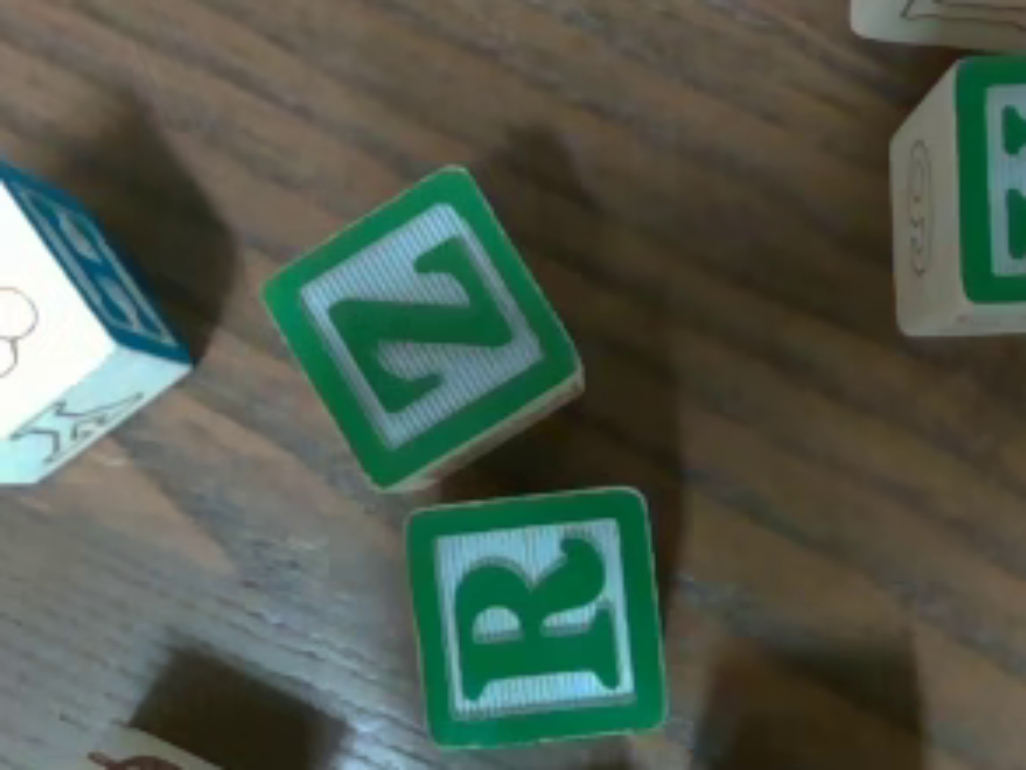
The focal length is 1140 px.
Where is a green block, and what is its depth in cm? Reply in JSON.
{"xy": [530, 568], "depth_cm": 13.8}
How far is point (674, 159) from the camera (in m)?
0.166
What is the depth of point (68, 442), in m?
0.158
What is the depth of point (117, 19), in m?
0.166
